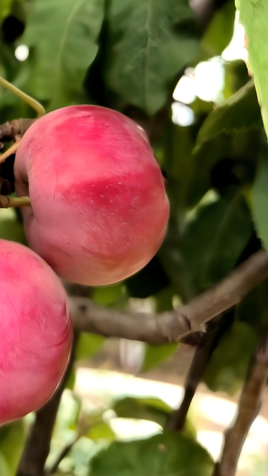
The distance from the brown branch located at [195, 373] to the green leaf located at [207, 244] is 74 mm.
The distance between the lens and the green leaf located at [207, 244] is 348 mm.
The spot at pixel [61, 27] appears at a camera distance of 324 mm.
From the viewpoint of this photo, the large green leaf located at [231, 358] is 322 mm away.
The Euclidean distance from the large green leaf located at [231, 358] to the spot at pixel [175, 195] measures 99 mm.
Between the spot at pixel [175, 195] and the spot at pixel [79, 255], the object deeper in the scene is the spot at pixel [175, 195].
